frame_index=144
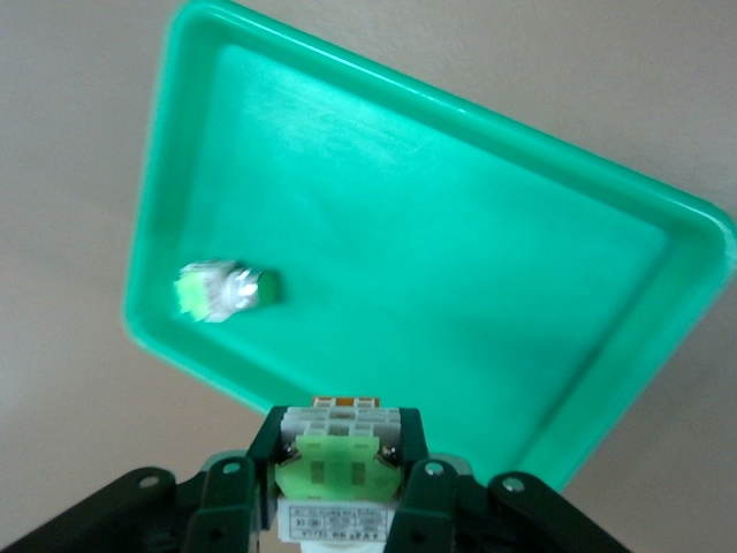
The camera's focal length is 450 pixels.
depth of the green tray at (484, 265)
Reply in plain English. Relative to the camera, the green tray at (484, 265) sits at a depth of 281 mm.
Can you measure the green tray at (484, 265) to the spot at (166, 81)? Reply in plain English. The actual distance between the green tray at (484, 265) and the spot at (166, 81) is close to 226 mm.
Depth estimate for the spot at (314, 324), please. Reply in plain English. The spot at (314, 324) sits 328 mm from the camera.
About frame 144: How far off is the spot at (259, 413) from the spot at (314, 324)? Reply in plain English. The segment joining the spot at (314, 324) and the spot at (259, 413) has a length of 102 mm.
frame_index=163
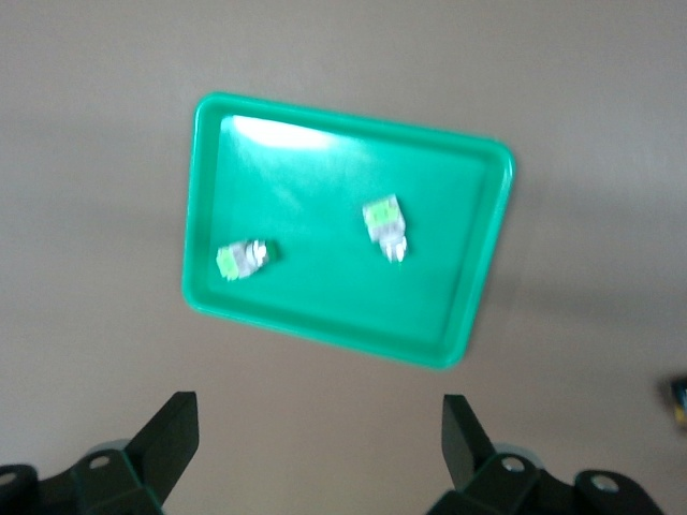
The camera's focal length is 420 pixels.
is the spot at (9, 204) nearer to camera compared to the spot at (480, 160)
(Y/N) N
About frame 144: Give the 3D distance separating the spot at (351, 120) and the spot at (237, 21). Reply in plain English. Between the spot at (351, 120) and the spot at (237, 21), the distance is 83 mm.
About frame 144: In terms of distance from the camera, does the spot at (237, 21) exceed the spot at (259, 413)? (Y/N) N
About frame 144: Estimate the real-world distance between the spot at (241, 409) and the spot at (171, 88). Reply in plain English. From the spot at (241, 409) to the spot at (171, 88) it is 249 mm.
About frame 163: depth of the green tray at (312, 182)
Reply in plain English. The green tray at (312, 182) appears at a camera distance of 465 mm.
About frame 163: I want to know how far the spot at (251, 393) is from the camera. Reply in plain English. The estimated depth of the spot at (251, 393) from the camera is 546 mm.
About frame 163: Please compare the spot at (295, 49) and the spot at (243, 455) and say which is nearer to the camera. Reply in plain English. Between the spot at (295, 49) and the spot at (243, 455), the one that comes first in depth is the spot at (295, 49).
